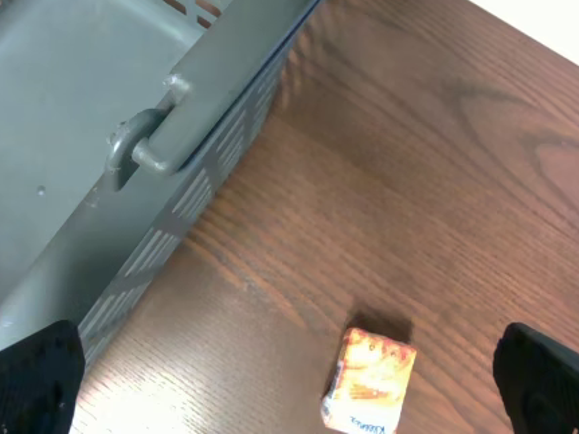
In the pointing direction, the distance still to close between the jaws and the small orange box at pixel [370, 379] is 0.160 metres.
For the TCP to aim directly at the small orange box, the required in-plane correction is 0.063 metres to the right and 0.196 metres down.
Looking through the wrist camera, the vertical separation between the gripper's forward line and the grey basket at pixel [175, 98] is 0.031 metres up.
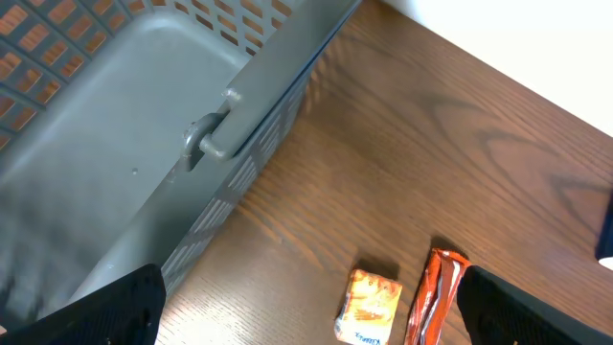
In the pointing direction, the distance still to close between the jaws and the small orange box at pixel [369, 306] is 0.160 metres.
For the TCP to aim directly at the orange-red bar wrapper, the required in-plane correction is 0.142 metres to the right and 0.211 metres down.
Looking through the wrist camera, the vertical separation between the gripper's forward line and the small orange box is 0.196 metres down.
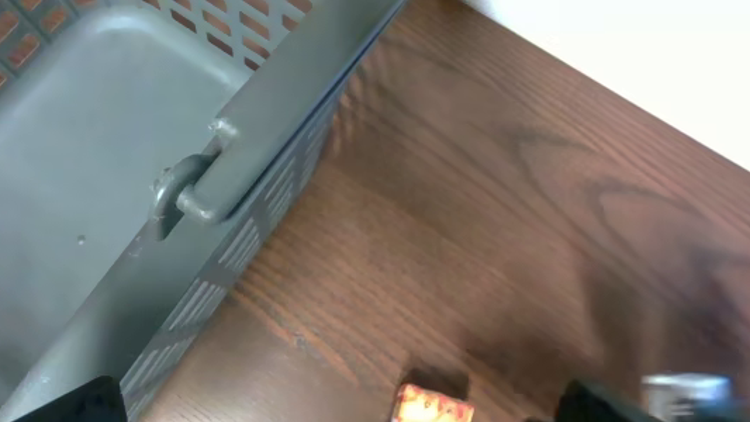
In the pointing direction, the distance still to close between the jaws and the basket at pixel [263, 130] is 0.097 metres.
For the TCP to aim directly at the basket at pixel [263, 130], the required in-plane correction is 0.026 metres to the left and 0.036 metres up.
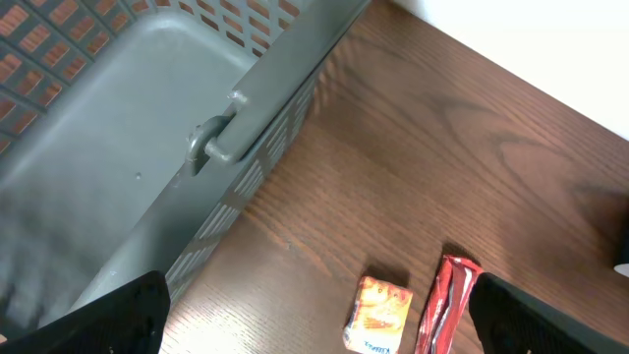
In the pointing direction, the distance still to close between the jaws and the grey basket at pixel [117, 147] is 0.273 metres.
